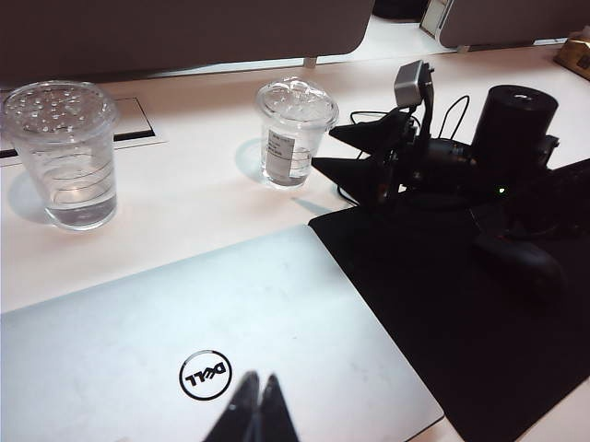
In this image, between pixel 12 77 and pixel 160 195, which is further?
pixel 12 77

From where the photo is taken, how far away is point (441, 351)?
40.4 centimetres

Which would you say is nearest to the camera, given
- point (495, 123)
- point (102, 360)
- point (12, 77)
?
point (102, 360)

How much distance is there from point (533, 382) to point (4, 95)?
0.714 meters

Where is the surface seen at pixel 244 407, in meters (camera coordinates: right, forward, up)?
(-0.012, 0.084, -0.037)

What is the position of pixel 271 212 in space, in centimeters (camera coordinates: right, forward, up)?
(-3.8, 49.9, 1.2)

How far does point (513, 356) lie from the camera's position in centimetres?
41.5

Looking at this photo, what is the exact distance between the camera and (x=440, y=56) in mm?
926

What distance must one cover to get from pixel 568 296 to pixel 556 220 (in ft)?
0.461

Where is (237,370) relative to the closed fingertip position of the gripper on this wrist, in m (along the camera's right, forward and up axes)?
(-0.044, 0.245, -0.083)

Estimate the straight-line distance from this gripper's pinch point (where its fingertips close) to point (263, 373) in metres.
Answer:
0.263

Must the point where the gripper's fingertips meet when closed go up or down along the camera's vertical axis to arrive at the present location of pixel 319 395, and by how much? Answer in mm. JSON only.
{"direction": "down", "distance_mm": 102}

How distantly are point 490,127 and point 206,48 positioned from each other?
1.450 ft

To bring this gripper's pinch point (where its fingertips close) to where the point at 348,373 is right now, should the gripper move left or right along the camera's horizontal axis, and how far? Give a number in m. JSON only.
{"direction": "right", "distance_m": 0.048}

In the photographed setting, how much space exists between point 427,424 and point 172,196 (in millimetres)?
349

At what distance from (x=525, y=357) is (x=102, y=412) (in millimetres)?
382

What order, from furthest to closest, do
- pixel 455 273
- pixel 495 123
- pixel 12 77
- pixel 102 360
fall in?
pixel 12 77, pixel 455 273, pixel 495 123, pixel 102 360

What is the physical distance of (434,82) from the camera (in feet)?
2.721

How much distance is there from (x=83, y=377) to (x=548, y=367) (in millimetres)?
420

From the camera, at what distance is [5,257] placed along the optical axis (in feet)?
1.293

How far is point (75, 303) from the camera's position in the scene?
35.4 centimetres

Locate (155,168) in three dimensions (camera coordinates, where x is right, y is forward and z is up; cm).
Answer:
(-18.1, 51.6, 6.7)

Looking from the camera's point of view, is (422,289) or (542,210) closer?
(542,210)

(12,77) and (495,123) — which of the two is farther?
(12,77)

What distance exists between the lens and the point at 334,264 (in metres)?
0.435

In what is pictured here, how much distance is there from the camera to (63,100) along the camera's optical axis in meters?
0.368

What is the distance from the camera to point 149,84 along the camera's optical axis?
641 millimetres
